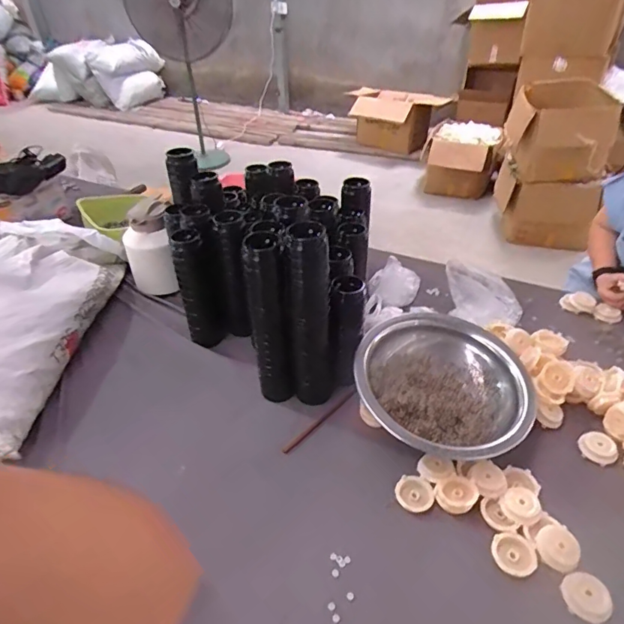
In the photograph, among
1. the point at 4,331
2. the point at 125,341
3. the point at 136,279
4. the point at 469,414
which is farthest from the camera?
the point at 136,279

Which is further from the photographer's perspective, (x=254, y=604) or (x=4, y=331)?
(x=4, y=331)

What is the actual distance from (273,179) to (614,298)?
0.849 m

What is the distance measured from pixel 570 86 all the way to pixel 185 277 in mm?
2093

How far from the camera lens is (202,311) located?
1.045m

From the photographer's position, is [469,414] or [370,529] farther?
[469,414]

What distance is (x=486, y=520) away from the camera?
2.322 ft

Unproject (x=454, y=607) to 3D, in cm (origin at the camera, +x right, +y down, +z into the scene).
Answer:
(18.9, 39.1, 61.9)

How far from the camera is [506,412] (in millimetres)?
808

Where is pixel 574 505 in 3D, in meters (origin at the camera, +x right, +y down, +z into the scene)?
(0.414, 0.304, 0.738)

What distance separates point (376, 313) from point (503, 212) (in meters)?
1.940

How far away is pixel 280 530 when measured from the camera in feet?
2.368

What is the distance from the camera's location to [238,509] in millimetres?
752

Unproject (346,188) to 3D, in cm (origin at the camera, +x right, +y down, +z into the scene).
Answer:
(7.8, -27.6, 105.0)

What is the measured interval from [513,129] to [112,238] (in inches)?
87.92

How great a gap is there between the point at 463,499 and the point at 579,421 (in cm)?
29.6

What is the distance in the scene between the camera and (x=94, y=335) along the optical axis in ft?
3.470

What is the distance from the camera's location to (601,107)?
2132mm

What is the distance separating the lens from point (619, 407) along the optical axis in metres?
0.816

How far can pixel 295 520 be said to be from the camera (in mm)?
733

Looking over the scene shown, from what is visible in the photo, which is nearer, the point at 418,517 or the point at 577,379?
the point at 418,517

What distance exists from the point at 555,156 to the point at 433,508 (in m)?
2.170

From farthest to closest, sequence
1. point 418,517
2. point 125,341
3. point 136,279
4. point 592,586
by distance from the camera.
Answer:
point 136,279, point 125,341, point 418,517, point 592,586
